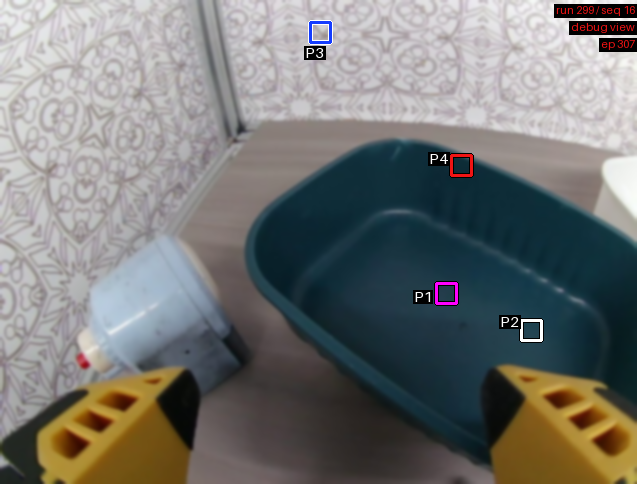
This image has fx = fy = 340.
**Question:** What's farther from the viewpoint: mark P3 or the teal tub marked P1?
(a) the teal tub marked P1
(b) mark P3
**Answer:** b

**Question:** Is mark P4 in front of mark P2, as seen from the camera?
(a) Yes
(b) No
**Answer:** b

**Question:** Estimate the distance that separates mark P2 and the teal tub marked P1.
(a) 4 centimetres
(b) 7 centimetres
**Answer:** b

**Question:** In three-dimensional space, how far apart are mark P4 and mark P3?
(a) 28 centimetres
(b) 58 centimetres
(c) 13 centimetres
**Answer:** a

